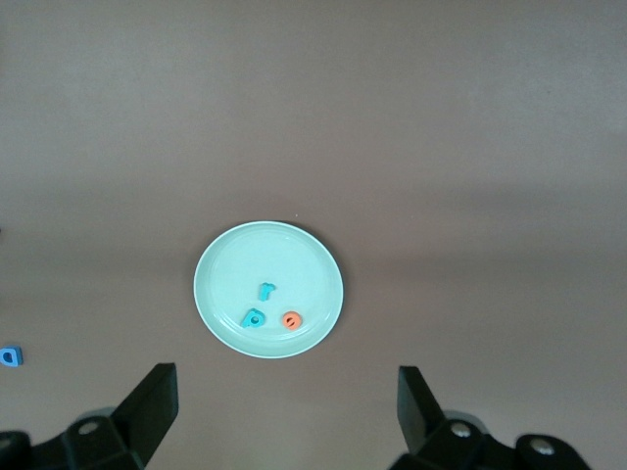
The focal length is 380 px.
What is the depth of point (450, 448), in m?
0.097
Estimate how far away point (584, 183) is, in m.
0.468
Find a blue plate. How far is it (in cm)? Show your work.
Location: (266, 268)
Endpoints: (194, 289), (342, 289)
Size in pixels = 342 - 194 = 148 px
Actual size ≈ 19.6 cm
Depth = focal length × actual size / size in pixels = 380 × 19.6 / 148 = 50.3 cm
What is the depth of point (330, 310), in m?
0.509
